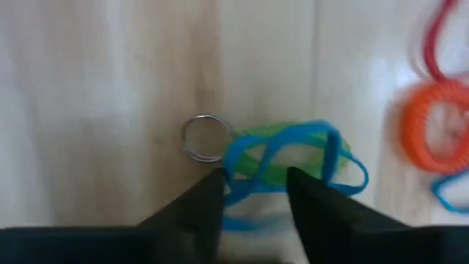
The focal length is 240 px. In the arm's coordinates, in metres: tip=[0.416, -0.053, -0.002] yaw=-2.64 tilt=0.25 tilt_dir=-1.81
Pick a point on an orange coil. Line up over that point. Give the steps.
Orange coil: pixel (436, 125)
Spot straight below the gripper: (258, 175)
Error right in the image ≈ 0.107 m
Error up in the image ≈ 0.019 m
Image right, in the arm's axes = (cos(yaw), sin(yaw)) = (cos(-2.64), sin(-2.64)) = (-0.877, -0.481)
Image up, in the arm's axes = (-sin(yaw), cos(yaw)) = (0.481, -0.877)
Move = error right * image right + error up * image up = 0.107 * (-0.877, -0.481) + 0.019 * (0.481, -0.877) = (-0.085, -0.068) m
New position = tip + move = (0.416, -0.053) + (-0.085, -0.068) = (0.331, -0.121) m
Length of the move = sqrt((-0.085)^2 + (-0.068)^2) = 0.109 m
Lined up to begin with (within 0.02 m)? 0.109 >= 0.02, so no
